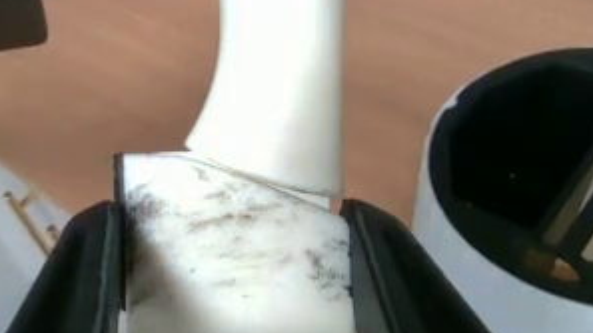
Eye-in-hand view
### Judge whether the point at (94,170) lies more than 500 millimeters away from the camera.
yes

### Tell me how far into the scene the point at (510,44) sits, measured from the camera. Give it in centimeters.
67.4 centimeters.

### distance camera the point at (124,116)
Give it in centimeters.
67.9 centimeters from the camera.

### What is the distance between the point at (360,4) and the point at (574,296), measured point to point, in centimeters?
Best guess: 51.9 centimeters.

